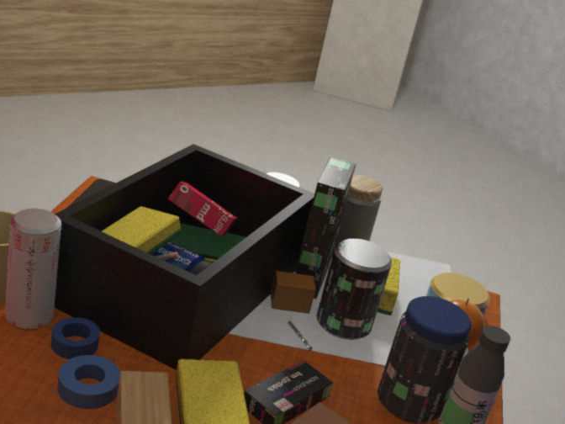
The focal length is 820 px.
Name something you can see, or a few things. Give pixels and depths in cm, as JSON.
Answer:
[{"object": "block", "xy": [293, 292], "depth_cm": 105.8}, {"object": "jar", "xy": [424, 359], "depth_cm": 88.2}]

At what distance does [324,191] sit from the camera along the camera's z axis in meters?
1.038

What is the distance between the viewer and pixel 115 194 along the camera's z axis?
1013 mm

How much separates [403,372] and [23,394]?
1.323 ft

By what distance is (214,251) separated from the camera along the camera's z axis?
3.547 feet

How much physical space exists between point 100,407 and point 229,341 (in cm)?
19.3

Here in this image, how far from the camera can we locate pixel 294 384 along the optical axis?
911mm

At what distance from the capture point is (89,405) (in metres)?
0.846

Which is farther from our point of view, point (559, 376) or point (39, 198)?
point (39, 198)

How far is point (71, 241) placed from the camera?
36.63 inches

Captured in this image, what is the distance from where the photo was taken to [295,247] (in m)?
1.120

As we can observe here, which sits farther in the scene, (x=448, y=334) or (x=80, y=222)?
(x=80, y=222)

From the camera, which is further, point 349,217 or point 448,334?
point 349,217

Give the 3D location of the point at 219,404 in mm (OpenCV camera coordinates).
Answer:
(-66, 200, 857)

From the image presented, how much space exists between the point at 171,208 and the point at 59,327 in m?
0.292

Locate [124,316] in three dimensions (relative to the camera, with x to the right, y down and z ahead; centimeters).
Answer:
(-18.0, 11.9, 93.4)

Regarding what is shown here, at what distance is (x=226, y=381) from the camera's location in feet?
2.923

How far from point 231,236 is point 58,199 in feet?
5.389
